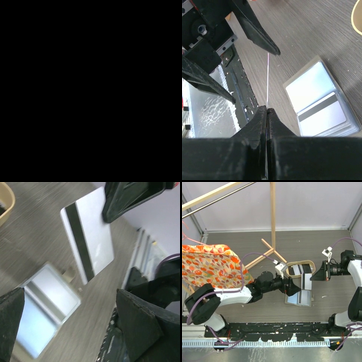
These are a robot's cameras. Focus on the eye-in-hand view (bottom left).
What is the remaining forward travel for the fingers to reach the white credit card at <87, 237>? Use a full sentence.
The approach-axis offset between the TCP and the white credit card at <87, 237> is 4.3cm.
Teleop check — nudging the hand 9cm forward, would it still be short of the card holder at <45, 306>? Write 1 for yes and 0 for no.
0
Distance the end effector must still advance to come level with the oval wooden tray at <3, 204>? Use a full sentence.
Along where the gripper points, the separation between its tips and the oval wooden tray at <3, 204> is 20.9cm.
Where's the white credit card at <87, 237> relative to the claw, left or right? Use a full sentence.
To grasp the white credit card at <87, 237>, the jaws have to slide right.
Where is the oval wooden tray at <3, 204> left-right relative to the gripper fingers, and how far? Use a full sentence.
The TCP must translate sideways to align with the oval wooden tray at <3, 204>, by 12.7cm to the left.
